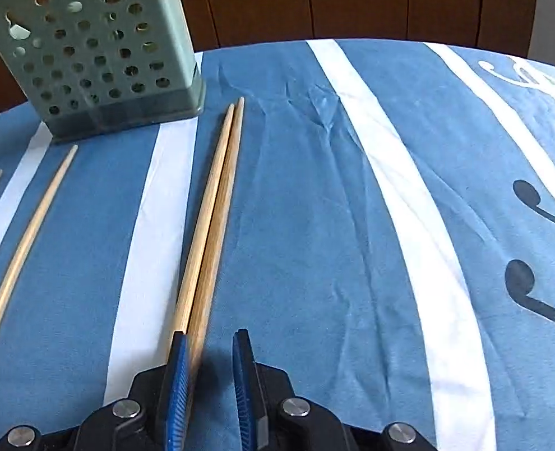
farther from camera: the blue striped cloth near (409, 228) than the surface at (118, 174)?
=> No
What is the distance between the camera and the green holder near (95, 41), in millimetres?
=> ~178 mm
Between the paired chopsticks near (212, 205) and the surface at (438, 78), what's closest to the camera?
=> The paired chopsticks near (212, 205)
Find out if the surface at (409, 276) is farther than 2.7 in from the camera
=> Yes
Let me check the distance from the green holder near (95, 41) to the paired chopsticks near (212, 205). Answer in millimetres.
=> ~136 mm
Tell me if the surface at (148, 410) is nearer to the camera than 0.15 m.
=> Yes
